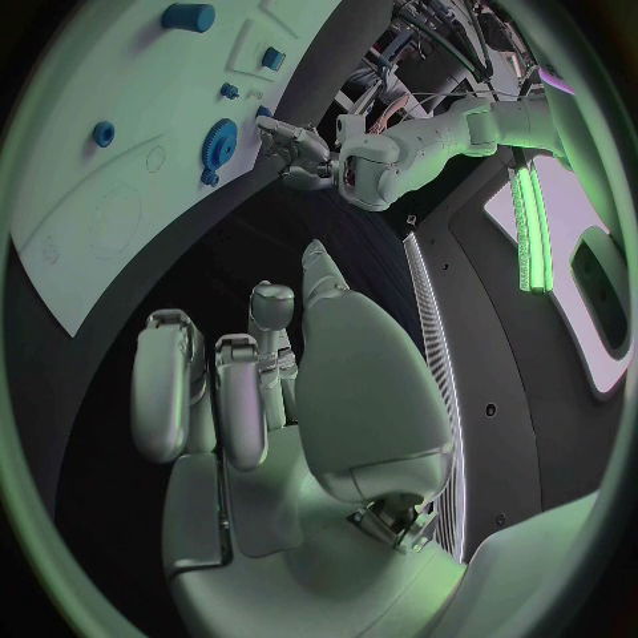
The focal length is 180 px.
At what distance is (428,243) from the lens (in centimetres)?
212.6

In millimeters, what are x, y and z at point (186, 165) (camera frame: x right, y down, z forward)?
(-154, -150, 155)

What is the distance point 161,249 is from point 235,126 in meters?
0.182

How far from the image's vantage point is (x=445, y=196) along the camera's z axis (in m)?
2.071

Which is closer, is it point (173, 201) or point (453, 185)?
point (173, 201)

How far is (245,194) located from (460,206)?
108.61 inches

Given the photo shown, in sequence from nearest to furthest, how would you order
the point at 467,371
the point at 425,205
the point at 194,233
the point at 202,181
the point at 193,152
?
the point at 193,152 < the point at 202,181 < the point at 194,233 < the point at 467,371 < the point at 425,205

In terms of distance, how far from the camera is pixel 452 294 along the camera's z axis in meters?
1.542

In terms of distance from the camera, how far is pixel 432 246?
6.706 feet

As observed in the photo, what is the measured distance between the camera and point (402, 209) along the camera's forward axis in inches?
92.08

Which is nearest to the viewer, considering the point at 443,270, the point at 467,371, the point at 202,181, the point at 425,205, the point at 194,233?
the point at 202,181

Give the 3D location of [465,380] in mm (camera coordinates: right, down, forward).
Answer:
(1255, 411, 1127)

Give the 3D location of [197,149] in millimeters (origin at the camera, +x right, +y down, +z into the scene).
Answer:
(-142, -166, 155)

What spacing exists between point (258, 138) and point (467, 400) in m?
1.734

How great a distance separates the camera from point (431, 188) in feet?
6.806

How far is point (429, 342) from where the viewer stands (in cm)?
156.0

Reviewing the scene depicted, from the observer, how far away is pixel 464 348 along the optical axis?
4.061ft

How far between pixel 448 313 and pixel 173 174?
6.743 feet

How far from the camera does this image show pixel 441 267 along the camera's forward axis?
5.873ft

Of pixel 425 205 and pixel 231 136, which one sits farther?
pixel 425 205

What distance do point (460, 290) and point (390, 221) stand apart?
4.629ft

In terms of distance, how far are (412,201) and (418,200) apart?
90 mm

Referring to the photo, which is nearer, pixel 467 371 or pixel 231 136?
pixel 231 136
